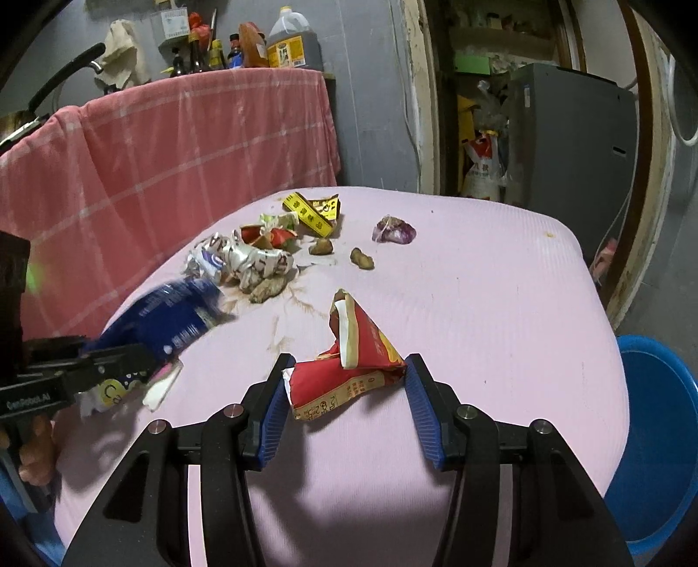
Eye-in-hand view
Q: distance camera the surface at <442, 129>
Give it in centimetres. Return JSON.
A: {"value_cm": 62.5}
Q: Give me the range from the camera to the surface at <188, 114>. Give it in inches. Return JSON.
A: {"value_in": 10.7}
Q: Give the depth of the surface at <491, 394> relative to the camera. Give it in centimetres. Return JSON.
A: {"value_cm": 10.6}
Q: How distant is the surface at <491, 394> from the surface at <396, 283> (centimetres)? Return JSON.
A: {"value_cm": 10.0}
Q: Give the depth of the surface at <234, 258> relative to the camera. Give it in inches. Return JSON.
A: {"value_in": 7.0}
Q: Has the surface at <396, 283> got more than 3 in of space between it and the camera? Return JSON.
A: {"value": true}
